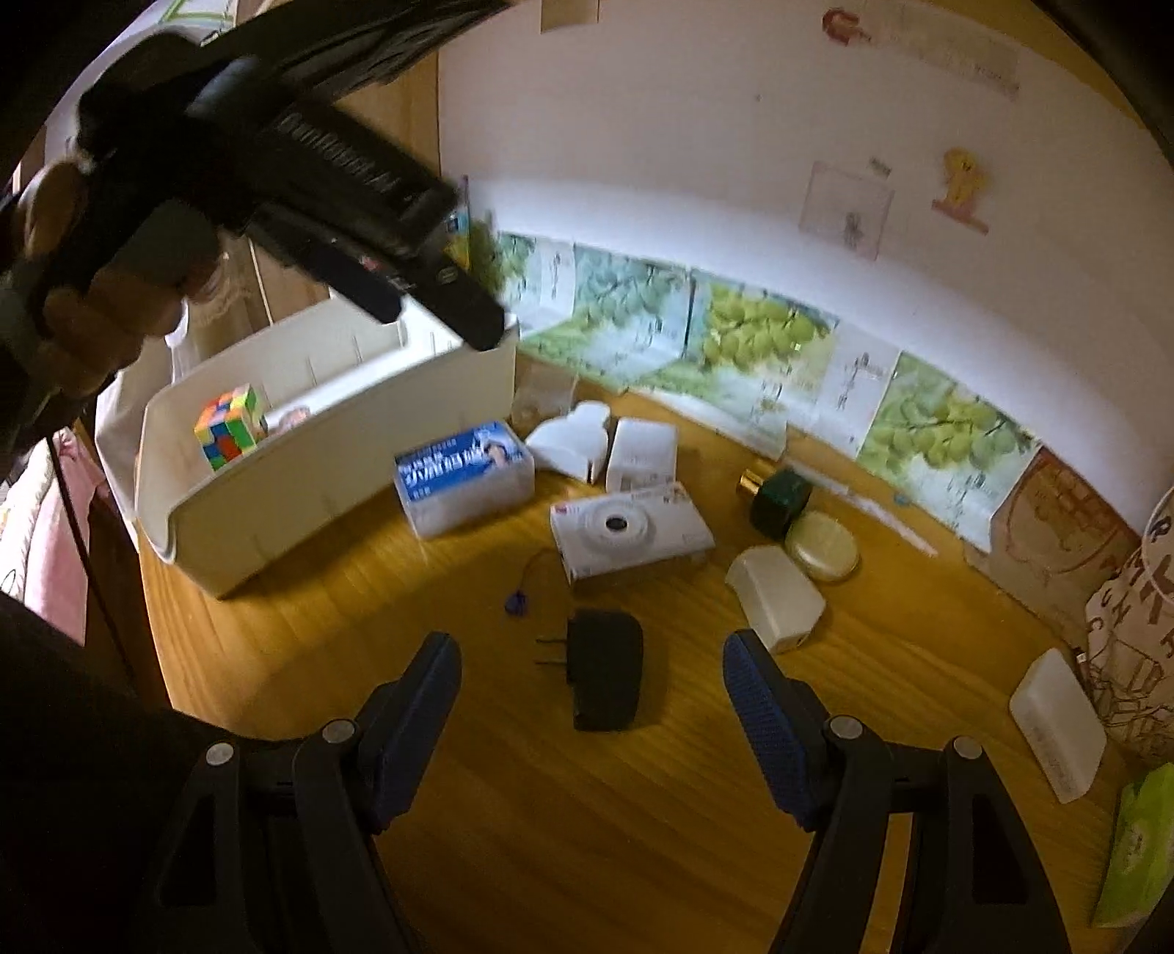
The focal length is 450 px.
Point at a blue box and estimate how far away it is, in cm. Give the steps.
Position in the image: (466, 473)
Edge pixels: (400, 502), (530, 453)
Span in the image = √((530 - 400)² + (502 - 453)²) = 139 px
Physical span ≈ 8.7 cm
Depth = focal length × physical span / span in the image = 450 × 8.7 / 139 = 28.2 cm
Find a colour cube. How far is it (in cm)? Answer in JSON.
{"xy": [231, 425], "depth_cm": 29.0}
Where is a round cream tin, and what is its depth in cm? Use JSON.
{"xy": [822, 547], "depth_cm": 26.4}
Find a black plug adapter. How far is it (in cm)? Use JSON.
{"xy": [606, 671], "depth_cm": 20.1}
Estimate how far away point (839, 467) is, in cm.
34.5
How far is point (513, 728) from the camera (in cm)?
20.1
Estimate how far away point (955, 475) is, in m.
0.32
